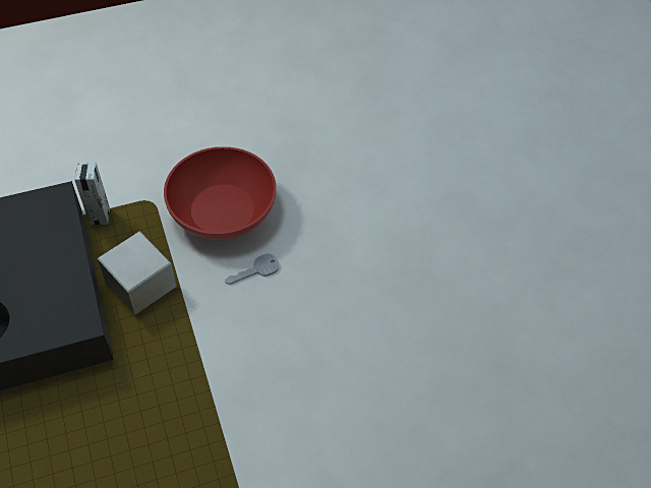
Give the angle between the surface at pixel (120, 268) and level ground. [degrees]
0

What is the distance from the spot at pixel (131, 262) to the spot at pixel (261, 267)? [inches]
5.1

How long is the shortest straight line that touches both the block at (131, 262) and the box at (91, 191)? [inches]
2.3

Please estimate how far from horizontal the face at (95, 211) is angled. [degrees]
90

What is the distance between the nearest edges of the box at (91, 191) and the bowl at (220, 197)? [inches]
2.4

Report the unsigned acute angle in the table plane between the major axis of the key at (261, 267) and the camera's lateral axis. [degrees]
27

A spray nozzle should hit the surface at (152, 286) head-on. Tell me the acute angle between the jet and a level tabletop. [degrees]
0

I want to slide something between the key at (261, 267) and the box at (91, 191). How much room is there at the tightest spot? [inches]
5.6

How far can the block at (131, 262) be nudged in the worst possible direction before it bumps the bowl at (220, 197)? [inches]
1.4

